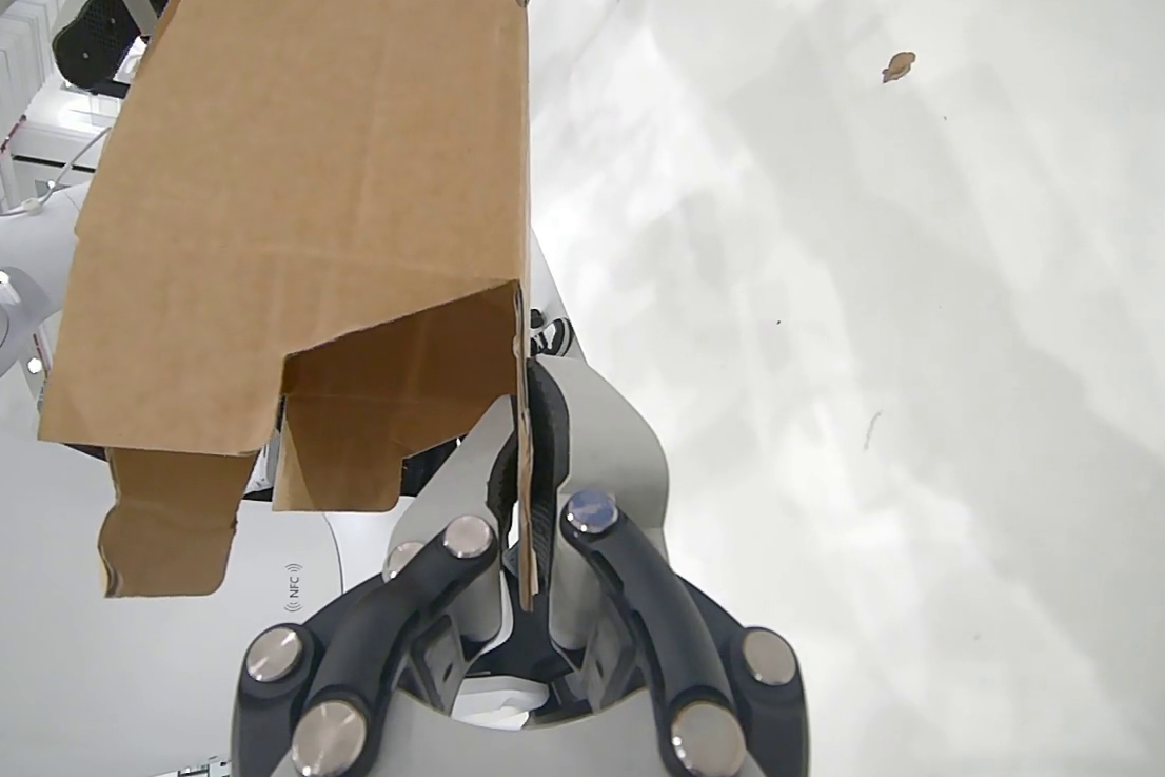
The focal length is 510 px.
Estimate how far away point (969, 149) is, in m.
0.182
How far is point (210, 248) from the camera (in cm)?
9.2
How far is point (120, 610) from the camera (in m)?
0.323
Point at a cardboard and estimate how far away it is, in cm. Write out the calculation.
Location: (307, 213)
Endpoints: (77, 225), (528, 225)
Apparent size = 528 − 77 = 451 px
Physical size ≈ 8.1 cm
Distance from the camera = focal length × physical size ÷ apparent size = 510 × 8.1 ÷ 451 = 9.2 cm
